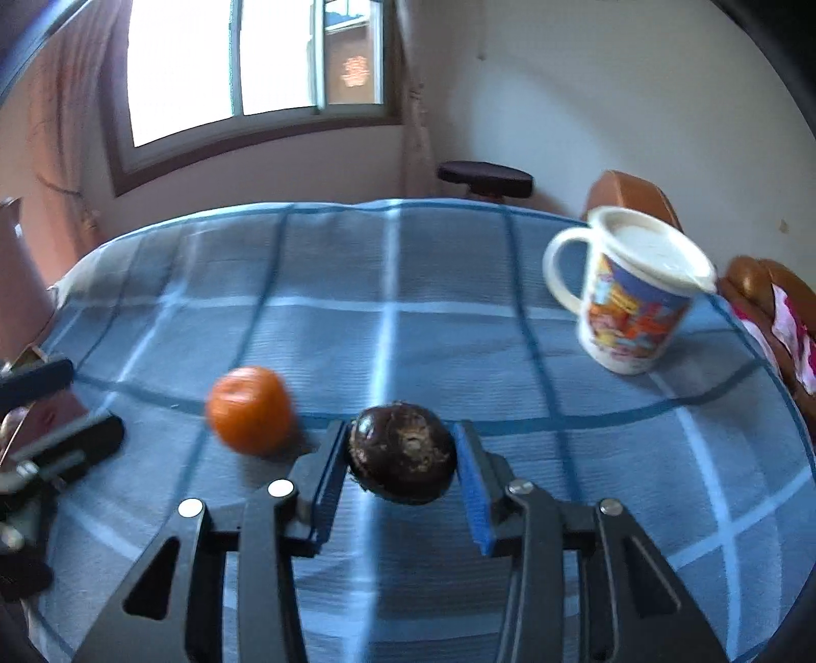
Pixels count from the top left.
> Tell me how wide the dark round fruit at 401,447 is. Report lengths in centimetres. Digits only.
4.0
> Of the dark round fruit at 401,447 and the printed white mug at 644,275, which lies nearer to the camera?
dark round fruit
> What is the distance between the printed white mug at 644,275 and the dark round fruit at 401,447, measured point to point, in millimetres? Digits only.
157
